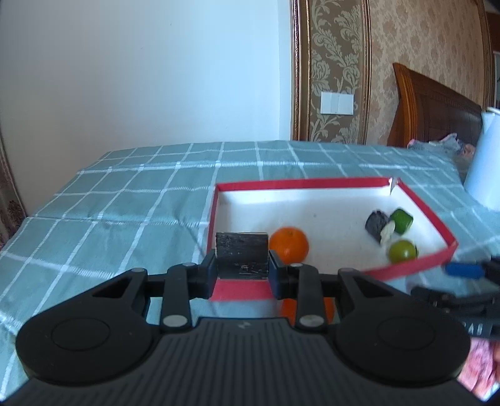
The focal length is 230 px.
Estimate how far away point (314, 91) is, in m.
0.782
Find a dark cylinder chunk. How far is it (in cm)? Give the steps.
Position in the image: (242, 253)
Edges: (242, 232), (242, 279)
Apparent size = 279 - 232 = 47 px
Real size ≈ 2.9 cm
Distance from the camera = focal length * real size / apparent size = 230 * 2.9 / 47 = 14.2 cm
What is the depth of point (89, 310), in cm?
5.5
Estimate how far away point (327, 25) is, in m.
0.668
